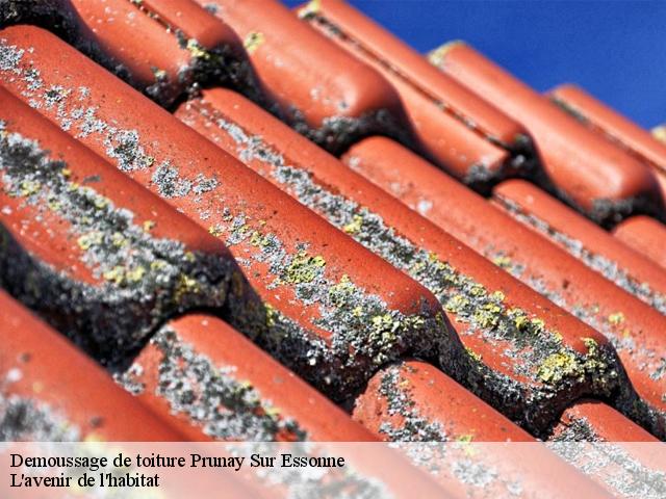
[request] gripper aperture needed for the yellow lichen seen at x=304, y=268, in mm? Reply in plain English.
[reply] Measured across, the yellow lichen seen at x=304, y=268 comes to 24 millimeters.
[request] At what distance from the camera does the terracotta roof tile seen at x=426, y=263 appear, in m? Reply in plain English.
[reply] The camera sees the terracotta roof tile seen at x=426, y=263 at a depth of 0.891 meters.
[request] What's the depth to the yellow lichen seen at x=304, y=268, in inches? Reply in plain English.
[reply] The yellow lichen seen at x=304, y=268 has a depth from the camera of 31.8 inches.
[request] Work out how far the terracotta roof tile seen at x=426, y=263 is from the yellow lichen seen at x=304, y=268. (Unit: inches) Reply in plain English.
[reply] Taking depth into account, the terracotta roof tile seen at x=426, y=263 and the yellow lichen seen at x=304, y=268 are 4.4 inches apart.
